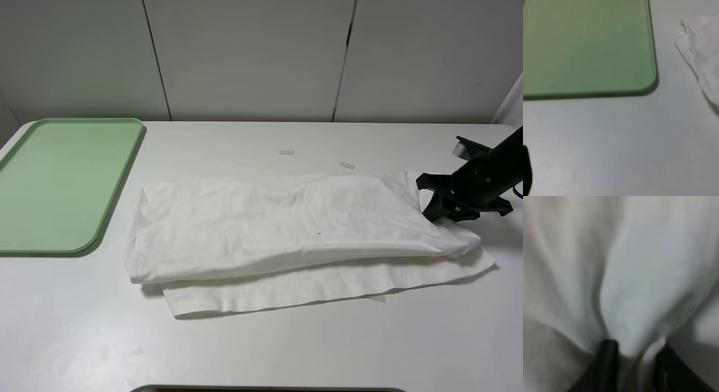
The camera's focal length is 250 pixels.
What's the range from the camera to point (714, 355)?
Roughly 111 mm from the viewpoint.
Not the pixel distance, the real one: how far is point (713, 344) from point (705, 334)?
It comes to 6 mm.
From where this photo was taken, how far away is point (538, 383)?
Somewhere near 114 mm.
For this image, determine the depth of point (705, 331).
The depth is 109 mm.
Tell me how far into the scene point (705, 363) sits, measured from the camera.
The camera is 113 mm from point (705, 363).
